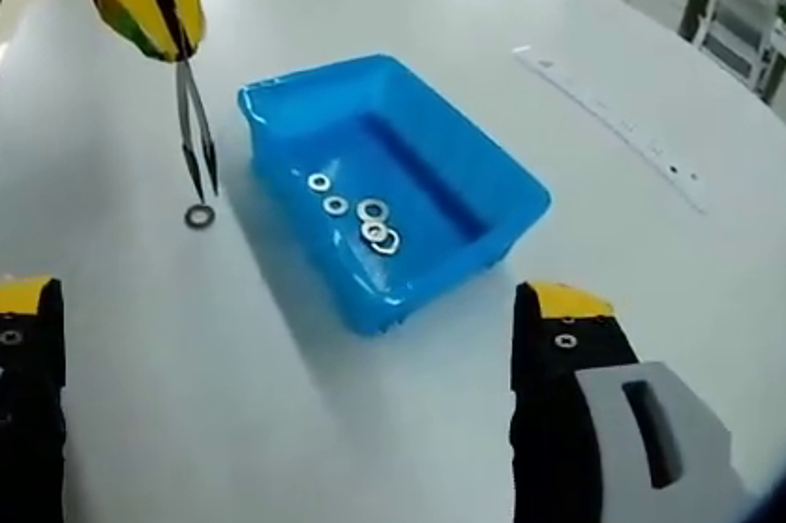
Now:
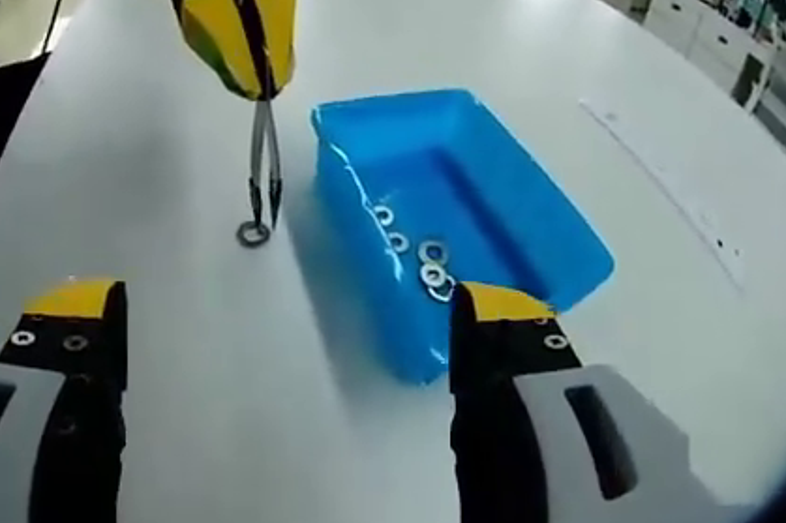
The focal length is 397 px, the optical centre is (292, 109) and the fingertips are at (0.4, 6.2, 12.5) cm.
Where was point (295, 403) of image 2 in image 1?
[257, 370]
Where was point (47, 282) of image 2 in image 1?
out of view
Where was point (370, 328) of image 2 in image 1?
[321, 291]
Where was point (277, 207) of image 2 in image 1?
[215, 173]
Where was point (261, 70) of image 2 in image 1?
[175, 32]
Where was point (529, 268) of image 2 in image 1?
[468, 212]
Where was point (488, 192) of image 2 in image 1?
[421, 147]
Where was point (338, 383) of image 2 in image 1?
[295, 346]
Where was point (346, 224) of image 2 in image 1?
[285, 194]
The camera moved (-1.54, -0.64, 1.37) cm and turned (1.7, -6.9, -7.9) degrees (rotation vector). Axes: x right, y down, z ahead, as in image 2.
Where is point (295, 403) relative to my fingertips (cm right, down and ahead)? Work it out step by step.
Same point in image 1: (257, 370)
Lens distortion: too large to triangulate
Depth ≈ 14.3 cm
Right of the camera ≈ 0.1 cm
Down from the camera ≈ 13.3 cm
Offset = (right, down, depth) - fingertips = (0.1, 13.3, 14.3) - (0.4, 6.2, 12.5) = (-0.3, 7.1, 1.8) cm
Between the fingers? no
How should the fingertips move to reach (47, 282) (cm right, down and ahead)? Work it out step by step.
Same point in image 1: out of view, so can't triangulate
Depth ≈ 17.9 cm
Right of the camera ≈ -13.9 cm
Down from the camera ≈ 9.8 cm
Offset = (right, down, depth) - fingertips = (-13.9, 9.8, 17.9) - (0.4, 6.2, 12.5) = (-14.3, 3.6, 5.4) cm
Between the fingers? no
